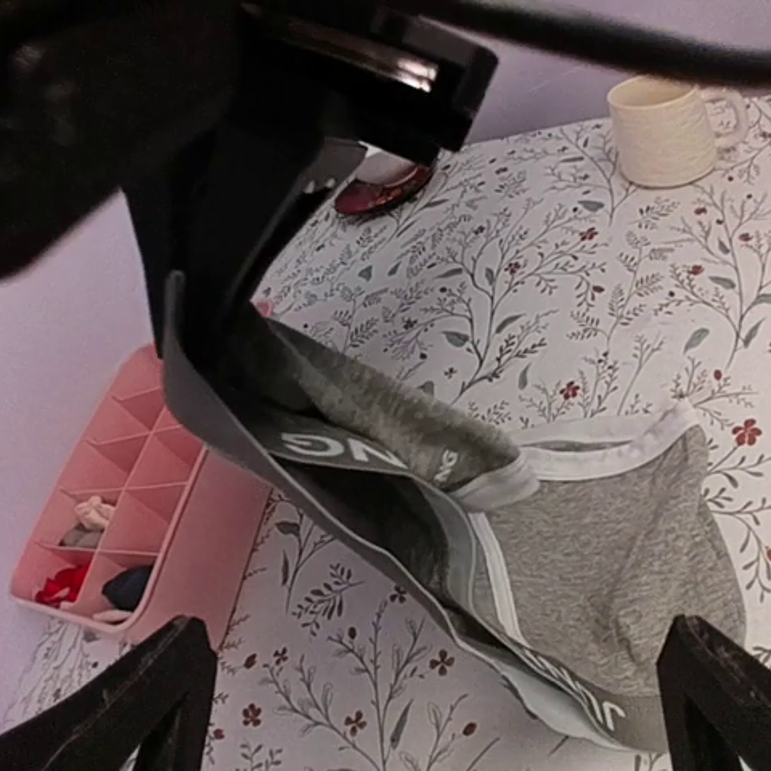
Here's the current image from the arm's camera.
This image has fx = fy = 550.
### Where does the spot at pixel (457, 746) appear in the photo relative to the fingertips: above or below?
below

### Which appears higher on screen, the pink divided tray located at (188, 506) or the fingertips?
the pink divided tray located at (188, 506)

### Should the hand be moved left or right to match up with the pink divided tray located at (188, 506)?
left

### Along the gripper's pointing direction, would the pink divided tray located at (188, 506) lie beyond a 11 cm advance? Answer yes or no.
yes

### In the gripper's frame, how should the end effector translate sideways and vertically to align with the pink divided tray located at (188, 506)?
left by 16.6 cm; down by 13.4 cm

